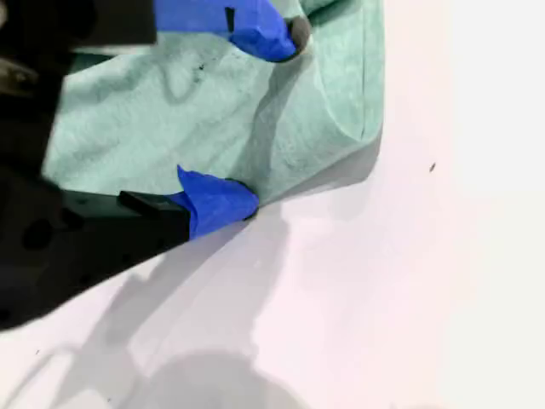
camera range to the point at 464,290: 10.9 cm
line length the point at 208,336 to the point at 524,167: 12.3 cm
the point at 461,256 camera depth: 11.2 cm
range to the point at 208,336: 13.6 cm
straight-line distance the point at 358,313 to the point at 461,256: 3.7 cm
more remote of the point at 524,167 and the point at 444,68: the point at 444,68
